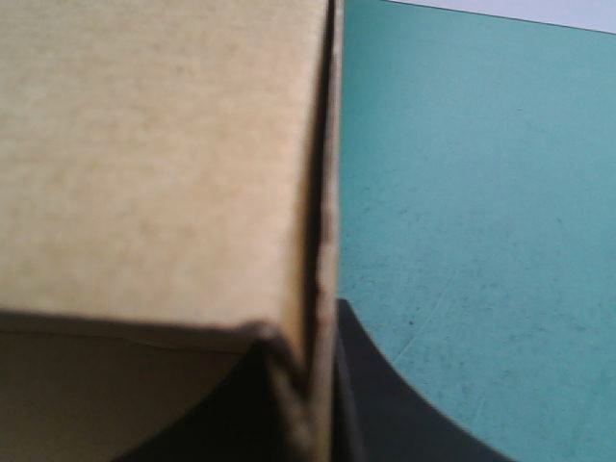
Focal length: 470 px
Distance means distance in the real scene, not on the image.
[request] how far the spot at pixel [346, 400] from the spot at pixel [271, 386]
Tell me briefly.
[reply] About 0.013 m.
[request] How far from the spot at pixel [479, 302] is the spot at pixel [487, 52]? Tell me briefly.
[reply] Somewhere around 0.227 m.
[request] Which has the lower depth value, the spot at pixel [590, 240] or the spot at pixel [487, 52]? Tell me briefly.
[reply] That would be the spot at pixel [590, 240].
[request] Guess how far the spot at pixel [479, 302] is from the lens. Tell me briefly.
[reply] Approximately 0.264 m.
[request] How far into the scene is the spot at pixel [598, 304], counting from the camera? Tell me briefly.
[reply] The spot at pixel [598, 304] sits about 0.260 m away.
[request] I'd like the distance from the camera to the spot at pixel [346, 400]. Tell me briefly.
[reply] About 0.076 m from the camera.
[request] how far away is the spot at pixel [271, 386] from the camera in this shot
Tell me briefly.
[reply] Estimated at 0.080 m.
